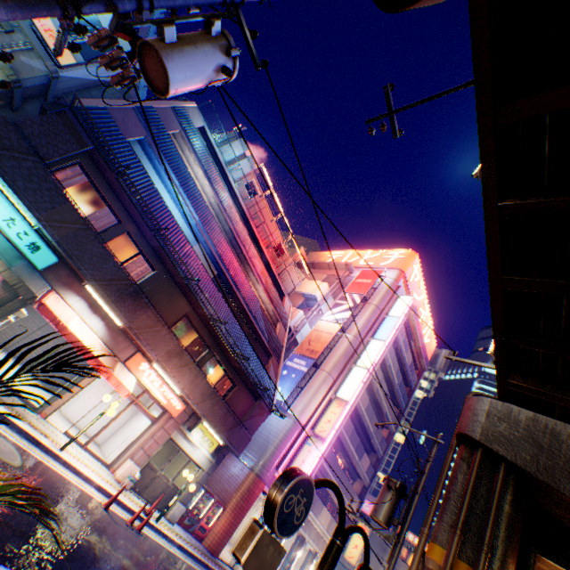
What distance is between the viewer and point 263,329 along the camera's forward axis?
65.0 feet

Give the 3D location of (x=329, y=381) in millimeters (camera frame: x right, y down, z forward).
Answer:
(3711, 7973, 23516)

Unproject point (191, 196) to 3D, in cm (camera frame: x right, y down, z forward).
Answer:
(-518, -489, 1571)

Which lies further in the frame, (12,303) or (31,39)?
(31,39)

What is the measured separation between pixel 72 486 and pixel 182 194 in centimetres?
1281

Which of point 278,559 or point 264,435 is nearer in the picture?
point 278,559

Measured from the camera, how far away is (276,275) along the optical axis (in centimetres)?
2573

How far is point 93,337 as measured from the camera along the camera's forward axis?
11711mm

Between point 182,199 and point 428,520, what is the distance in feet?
52.8

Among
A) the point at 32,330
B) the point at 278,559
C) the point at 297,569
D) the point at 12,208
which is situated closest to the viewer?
the point at 278,559

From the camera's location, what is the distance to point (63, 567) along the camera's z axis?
19.3 ft

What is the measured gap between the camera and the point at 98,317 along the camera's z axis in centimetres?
1191

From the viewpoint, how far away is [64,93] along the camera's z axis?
1382 centimetres

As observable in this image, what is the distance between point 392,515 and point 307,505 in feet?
36.8

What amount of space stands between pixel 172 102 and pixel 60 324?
13.5m

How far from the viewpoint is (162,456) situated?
17250mm

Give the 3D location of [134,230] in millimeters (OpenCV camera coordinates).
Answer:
(-6779, -2474, 12875)

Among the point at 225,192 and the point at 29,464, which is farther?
the point at 225,192

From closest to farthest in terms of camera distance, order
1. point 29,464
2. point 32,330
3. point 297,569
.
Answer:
point 29,464 → point 32,330 → point 297,569

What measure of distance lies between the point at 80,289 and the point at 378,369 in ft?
85.8

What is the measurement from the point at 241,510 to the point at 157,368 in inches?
463

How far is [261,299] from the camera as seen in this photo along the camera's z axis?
23484mm

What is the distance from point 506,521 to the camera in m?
6.76
